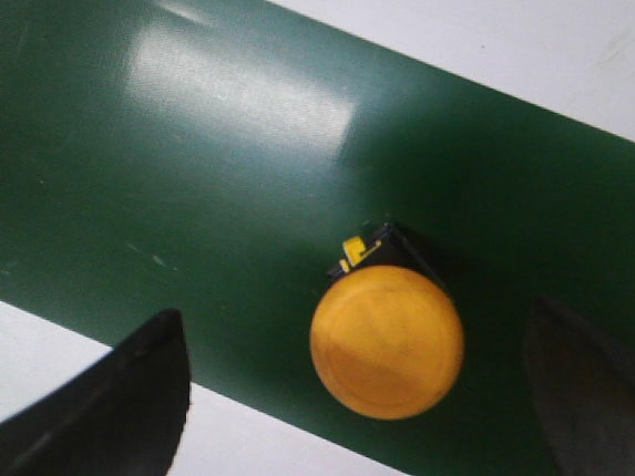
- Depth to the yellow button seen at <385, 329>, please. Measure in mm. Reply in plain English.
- Estimated at 133 millimeters.
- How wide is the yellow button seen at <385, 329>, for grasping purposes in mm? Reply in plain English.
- 38 millimeters
